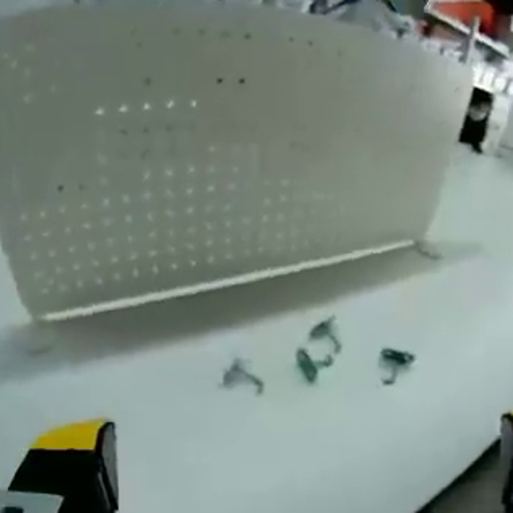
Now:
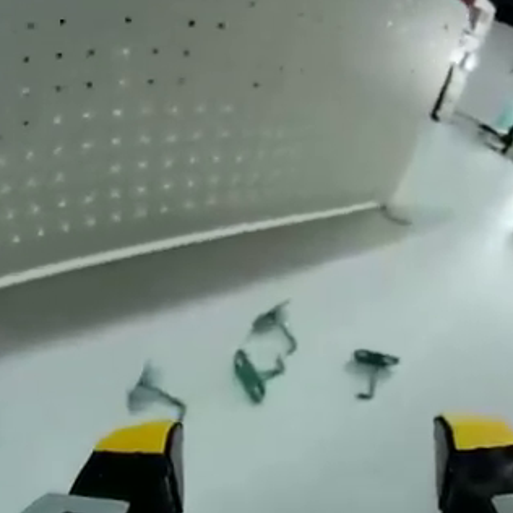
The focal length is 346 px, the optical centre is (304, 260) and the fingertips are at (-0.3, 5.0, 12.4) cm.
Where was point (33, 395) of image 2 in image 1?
[147, 377]
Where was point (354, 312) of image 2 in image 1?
[386, 325]
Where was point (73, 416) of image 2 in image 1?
[175, 394]
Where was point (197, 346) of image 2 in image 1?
[270, 346]
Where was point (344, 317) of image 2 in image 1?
[382, 327]
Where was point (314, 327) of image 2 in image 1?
[355, 334]
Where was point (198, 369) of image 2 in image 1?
[272, 361]
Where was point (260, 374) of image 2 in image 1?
[315, 364]
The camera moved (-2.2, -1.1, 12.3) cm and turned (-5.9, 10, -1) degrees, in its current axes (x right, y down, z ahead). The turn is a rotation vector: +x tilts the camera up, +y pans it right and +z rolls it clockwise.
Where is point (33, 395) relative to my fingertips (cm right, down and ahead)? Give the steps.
Match in image 1: (147, 377)
Lens distortion: too large to triangulate
Depth by eye ≈ 18.3 cm
Right of the camera ≈ -20.2 cm
Down from the camera ≈ 10.0 cm
Offset = (right, down, depth) − fingertips = (-20.2, 10.0, 18.3) − (-0.3, 5.0, 12.4) = (-19.9, 5.0, 5.9) cm
Would closing now pinch that exact spot? no
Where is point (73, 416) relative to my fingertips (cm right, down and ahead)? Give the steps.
Match in image 1: (175, 394)
Lens distortion: too large to triangulate
Depth by eye ≈ 18.7 cm
Right of the camera ≈ -16.5 cm
Down from the camera ≈ 11.1 cm
Offset = (right, down, depth) − fingertips = (-16.5, 11.1, 18.7) − (-0.3, 5.0, 12.4) = (-16.2, 6.1, 6.3) cm
Would closing now pinch that exact spot? no
